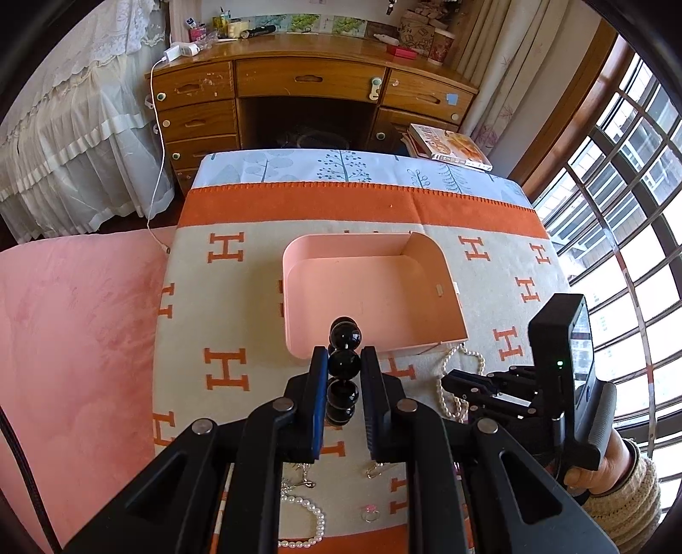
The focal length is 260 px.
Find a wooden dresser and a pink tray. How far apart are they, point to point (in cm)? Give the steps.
Wooden dresser: at (228, 96), depth ≈ 66.0 cm
Pink tray: at (394, 283), depth ≈ 30.9 cm
Gap across the image ≈ 79.1 cm
Depth gap = 66.0 − 30.9 = 35.1 cm
Distance = √(gap across the image² + depth gap²) = √(79.1² + 35.1²) = 86.5 cm
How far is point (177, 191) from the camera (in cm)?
107.1
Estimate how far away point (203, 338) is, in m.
0.25
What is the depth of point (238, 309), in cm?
27.1
